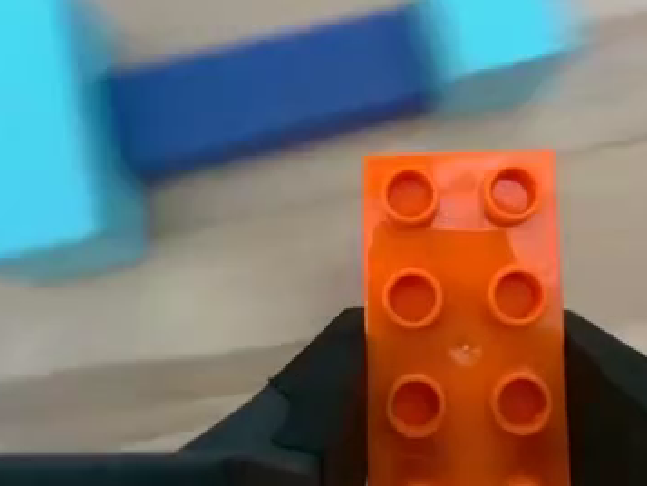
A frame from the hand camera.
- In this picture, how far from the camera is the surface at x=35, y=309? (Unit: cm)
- Around 16.1 centimeters.
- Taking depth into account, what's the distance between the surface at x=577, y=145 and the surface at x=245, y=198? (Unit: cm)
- Best guess: 10.4 centimeters.
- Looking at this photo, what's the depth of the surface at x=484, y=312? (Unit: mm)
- Roughly 87 millimeters.
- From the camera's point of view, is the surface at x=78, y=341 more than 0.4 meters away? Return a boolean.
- false
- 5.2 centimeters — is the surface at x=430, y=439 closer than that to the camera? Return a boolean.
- false
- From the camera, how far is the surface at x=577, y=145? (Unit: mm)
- I'd say 178 millimeters.
